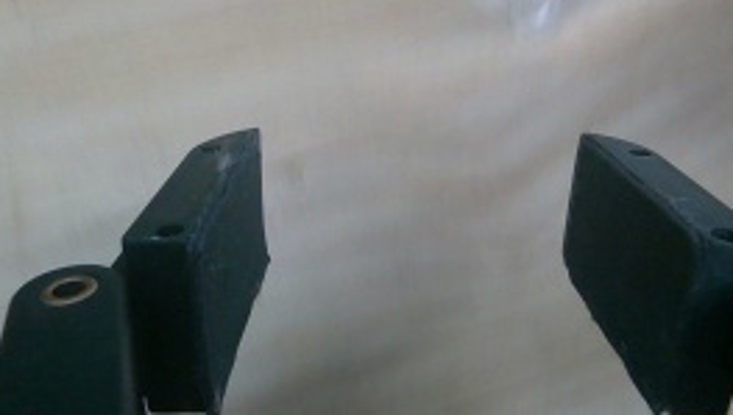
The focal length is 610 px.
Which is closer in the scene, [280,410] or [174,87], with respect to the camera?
[280,410]

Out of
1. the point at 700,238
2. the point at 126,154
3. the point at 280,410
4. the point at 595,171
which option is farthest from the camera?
the point at 126,154

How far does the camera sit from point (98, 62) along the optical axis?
0.159 m

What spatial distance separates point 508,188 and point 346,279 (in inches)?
1.81

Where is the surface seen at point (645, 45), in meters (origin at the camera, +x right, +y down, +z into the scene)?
(0.079, -0.046, 0.169)

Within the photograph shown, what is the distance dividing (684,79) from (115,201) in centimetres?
15.3

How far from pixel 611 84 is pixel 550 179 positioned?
1.42 inches

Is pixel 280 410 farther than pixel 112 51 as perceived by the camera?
No

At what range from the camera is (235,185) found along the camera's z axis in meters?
0.088

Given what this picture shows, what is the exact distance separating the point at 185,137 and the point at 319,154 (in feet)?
0.112

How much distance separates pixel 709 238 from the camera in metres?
0.072

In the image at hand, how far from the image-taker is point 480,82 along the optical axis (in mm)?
162

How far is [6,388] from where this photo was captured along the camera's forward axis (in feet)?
0.182

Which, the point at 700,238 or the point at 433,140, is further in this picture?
the point at 433,140

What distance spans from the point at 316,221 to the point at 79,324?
83 millimetres

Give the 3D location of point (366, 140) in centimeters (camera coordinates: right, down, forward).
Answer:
(0.0, -1.7, 15.3)

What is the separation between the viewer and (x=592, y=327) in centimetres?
13.7

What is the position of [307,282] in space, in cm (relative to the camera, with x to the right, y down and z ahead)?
(-1.3, 1.7, 13.8)

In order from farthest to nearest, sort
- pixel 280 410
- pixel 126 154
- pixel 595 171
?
pixel 126 154
pixel 280 410
pixel 595 171

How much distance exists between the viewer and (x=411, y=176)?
150mm

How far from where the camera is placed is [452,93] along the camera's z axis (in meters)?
0.160

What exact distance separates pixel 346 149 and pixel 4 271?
8.3 cm

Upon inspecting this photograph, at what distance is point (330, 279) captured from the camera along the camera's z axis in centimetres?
13.9
